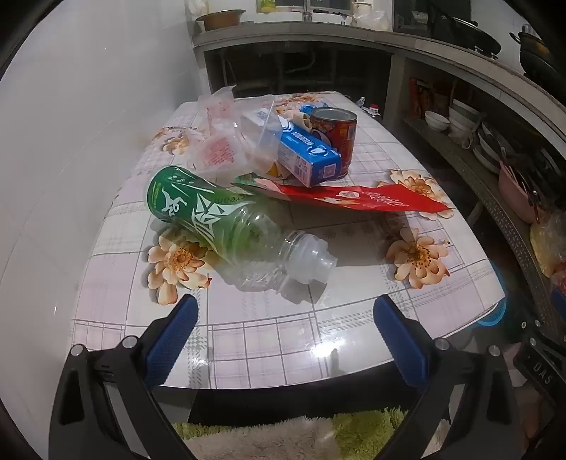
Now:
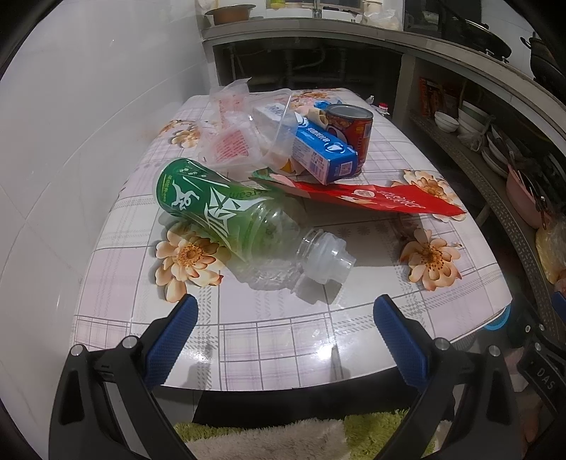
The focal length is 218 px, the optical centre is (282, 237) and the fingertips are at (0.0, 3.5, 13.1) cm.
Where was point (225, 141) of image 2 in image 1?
[212, 148]
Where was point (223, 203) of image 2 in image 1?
[208, 208]
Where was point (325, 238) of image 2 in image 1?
[306, 239]
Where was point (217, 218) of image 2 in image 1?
[203, 223]
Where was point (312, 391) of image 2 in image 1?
[308, 390]
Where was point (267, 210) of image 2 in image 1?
[250, 214]
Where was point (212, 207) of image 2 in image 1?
[199, 212]
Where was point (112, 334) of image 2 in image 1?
[108, 337]
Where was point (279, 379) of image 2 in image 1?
[266, 377]
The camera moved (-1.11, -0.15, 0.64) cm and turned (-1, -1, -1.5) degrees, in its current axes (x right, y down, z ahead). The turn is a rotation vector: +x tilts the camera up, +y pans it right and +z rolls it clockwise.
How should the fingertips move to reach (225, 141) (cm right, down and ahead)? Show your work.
Same point in image 1: (212, 148)
Lens distortion: too large to triangulate
Depth ~ 23.2 cm
Right of the camera ~ -6.7 cm
Down from the camera ~ -11.4 cm
Offset = (right, down, depth) - fingertips = (-6.7, -11.4, 23.2) - (0.0, 3.5, 13.1) = (-6.7, -14.9, 10.1) cm
Is that point where the fingertips would close? no
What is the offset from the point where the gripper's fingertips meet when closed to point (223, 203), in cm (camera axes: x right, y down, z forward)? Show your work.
Same point in image 1: (208, 208)
Lens distortion: too large to triangulate
Depth ~ 17.8 cm
Right of the camera ~ -5.0 cm
Down from the camera ~ -2.9 cm
Offset = (right, down, depth) - fingertips = (-5.0, -2.9, 17.8) - (0.0, 3.5, 13.1) = (-5.0, -6.4, 4.7) cm
Is that point where the fingertips would close? no
